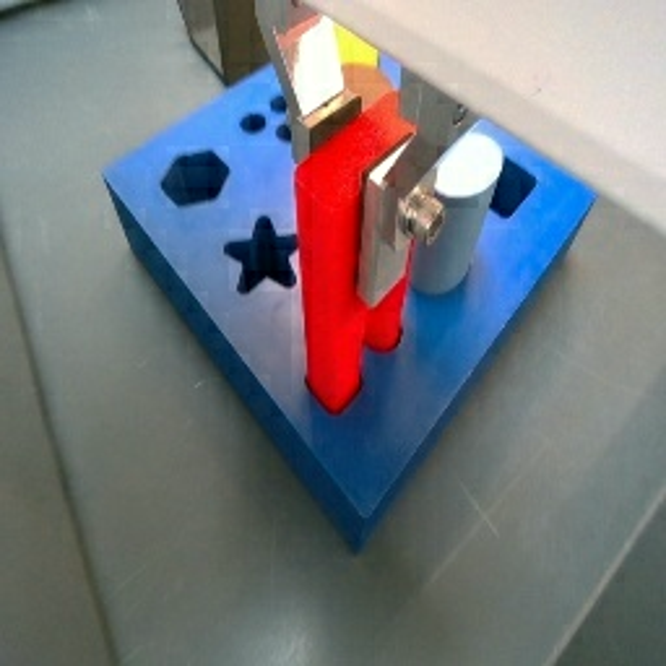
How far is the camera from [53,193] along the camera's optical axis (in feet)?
1.052

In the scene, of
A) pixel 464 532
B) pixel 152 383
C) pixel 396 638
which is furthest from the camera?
pixel 152 383

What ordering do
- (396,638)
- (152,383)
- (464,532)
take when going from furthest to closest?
(152,383)
(464,532)
(396,638)

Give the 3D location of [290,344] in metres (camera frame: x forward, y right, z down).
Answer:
(0.201, -0.017, 0.003)

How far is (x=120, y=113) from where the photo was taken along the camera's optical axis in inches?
14.60

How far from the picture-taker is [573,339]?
26.9 cm

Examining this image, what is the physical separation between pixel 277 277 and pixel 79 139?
0.232 metres

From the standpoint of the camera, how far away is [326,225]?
0.118 m

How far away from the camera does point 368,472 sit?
173 mm

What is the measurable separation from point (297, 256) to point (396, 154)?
0.382 ft

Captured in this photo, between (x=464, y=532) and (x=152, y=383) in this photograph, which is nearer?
(x=464, y=532)

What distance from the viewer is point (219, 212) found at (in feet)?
0.796

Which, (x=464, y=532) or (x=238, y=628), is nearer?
(x=238, y=628)

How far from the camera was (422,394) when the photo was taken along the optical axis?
191 millimetres

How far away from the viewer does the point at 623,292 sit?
0.288 metres

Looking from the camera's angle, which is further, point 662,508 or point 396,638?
point 662,508

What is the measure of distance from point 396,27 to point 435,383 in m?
0.137

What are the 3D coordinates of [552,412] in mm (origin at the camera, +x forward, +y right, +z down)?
(244, 137, 35)

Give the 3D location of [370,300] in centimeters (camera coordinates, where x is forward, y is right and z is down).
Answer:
(13.4, 1.5, -0.9)

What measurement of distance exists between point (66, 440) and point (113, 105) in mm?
259

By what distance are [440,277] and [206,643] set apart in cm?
17.4

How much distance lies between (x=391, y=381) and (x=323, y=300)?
6.9cm

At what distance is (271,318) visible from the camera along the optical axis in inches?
8.19
